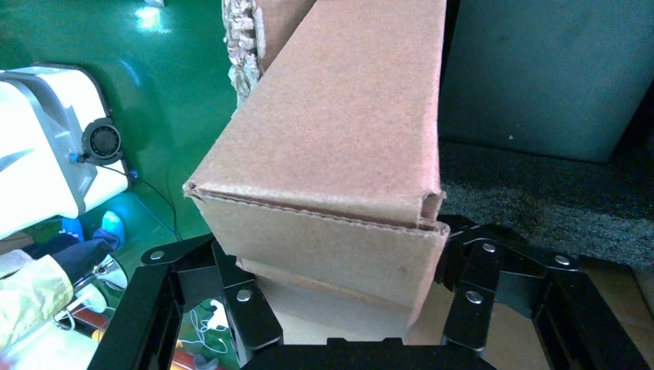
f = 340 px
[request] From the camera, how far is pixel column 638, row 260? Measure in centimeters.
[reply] approx. 26.0 centimeters
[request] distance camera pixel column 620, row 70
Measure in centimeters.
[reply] approx. 28.7 centimeters
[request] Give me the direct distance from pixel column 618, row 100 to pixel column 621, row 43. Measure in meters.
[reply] approx. 0.049 meters
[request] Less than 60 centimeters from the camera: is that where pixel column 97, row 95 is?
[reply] no
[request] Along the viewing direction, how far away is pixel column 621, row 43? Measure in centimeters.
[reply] approx. 27.8 centimeters
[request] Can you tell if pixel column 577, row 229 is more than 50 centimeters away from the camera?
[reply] no
